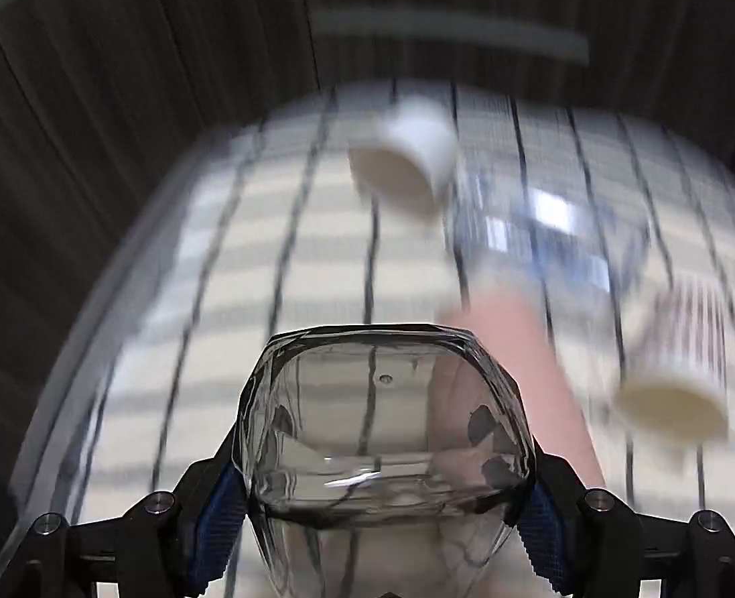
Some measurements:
By how much does the camera's distance to point (238, 3) exceed its distance to point (452, 380)?
~63.1 cm
Estimate how far from the lens point (226, 281) is.
~27.8 cm
If you measured from the camera, would point (468, 308) or point (697, 257) be closer?
point (468, 308)
Which one is less deep in the scene, point (125, 155) or point (553, 165)?
point (553, 165)
